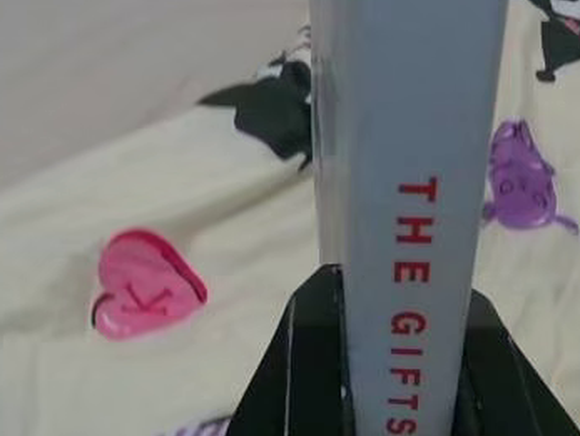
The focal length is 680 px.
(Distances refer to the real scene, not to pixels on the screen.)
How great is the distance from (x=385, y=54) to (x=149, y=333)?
0.366 meters

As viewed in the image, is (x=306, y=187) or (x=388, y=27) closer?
(x=388, y=27)

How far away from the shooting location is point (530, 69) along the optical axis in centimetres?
60.6

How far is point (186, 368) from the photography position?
1.265 ft

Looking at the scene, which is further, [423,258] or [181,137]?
[181,137]

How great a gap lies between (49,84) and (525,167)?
0.409 metres

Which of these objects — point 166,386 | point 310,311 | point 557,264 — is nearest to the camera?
point 310,311

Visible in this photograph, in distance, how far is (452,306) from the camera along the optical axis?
6.5cm

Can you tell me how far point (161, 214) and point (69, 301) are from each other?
0.076 m

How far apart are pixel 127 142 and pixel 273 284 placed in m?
0.141

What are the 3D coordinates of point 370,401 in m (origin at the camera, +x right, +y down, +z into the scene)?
(0.008, 0.019, 0.071)

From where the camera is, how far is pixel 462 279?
64 mm

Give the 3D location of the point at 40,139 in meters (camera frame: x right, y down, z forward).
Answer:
(-0.195, -0.062, 0.544)

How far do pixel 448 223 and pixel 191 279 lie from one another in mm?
377

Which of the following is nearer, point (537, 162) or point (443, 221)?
point (443, 221)

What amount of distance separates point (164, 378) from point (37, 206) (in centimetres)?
13.7

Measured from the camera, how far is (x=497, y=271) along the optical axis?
456 millimetres

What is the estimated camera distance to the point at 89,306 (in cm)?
40.7

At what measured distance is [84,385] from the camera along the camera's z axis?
1.234 ft

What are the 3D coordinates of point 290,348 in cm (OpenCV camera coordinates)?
(0.0, 1.5, 7.8)

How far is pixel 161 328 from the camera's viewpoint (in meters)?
0.405

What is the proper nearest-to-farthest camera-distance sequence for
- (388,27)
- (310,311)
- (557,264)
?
(388,27) → (310,311) → (557,264)

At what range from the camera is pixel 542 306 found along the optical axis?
438mm
